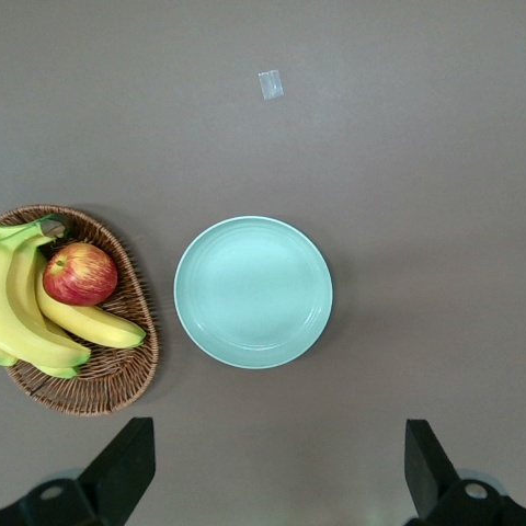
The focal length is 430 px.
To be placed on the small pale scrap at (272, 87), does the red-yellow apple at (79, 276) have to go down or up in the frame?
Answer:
up
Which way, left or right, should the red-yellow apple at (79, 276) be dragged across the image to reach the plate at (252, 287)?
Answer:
right
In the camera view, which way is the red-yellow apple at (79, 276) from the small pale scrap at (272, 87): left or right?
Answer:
left
